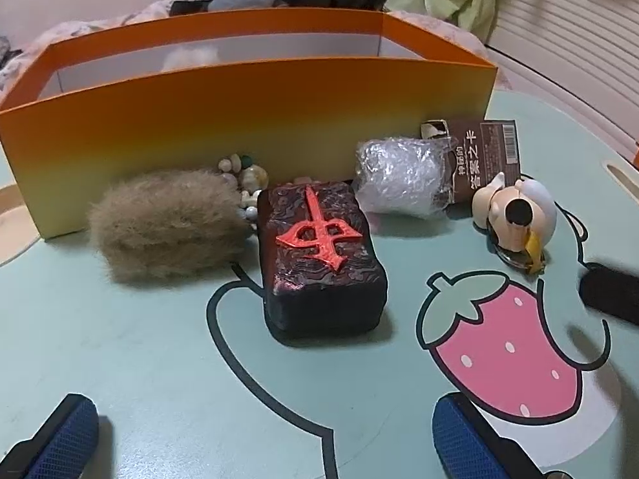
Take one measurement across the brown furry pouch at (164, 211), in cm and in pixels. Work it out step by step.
Actual size ≈ 4.2 cm
Opposite edges: (156, 173), (180, 277)
Size in the image = sqrt((180 - 156)^2 + (277 - 173)^2) = 107 px
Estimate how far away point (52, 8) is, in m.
0.916
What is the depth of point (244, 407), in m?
0.121
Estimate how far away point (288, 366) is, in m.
0.131
